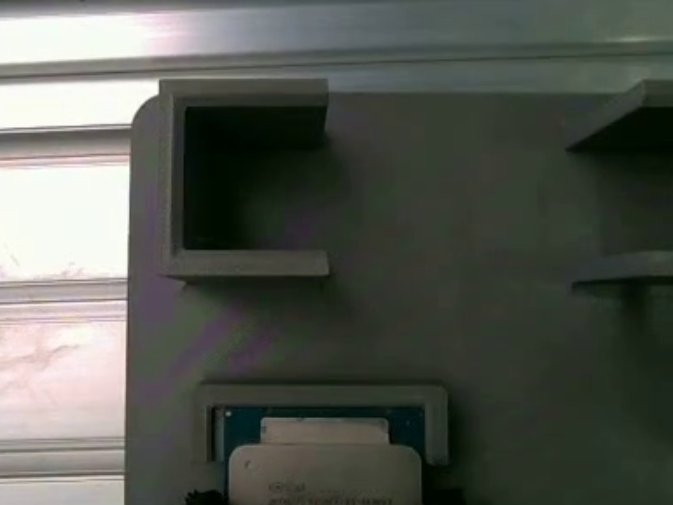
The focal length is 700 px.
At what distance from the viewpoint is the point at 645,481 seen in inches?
6.77

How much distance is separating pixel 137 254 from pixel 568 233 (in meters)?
0.106

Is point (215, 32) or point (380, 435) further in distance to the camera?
point (215, 32)

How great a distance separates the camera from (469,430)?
170 mm

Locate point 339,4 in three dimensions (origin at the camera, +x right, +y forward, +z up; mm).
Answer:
(1, 182, 65)

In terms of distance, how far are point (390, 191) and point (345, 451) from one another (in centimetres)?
6.3

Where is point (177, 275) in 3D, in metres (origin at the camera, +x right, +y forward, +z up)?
(-0.030, 0.129, -0.004)

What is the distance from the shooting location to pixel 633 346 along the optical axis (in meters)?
0.173

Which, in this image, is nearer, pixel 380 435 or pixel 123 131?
pixel 380 435

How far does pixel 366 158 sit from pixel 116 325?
76 millimetres

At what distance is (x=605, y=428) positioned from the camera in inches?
6.77

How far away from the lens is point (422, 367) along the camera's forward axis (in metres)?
0.170

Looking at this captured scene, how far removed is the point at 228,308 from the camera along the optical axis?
168 millimetres

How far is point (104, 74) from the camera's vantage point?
0.177 metres

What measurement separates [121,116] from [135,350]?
61 mm

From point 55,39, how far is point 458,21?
4.20 inches

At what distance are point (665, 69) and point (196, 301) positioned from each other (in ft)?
0.444

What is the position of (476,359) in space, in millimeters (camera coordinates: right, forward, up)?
(34, 171, -26)

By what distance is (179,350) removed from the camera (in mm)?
167

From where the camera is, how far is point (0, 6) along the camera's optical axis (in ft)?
0.584
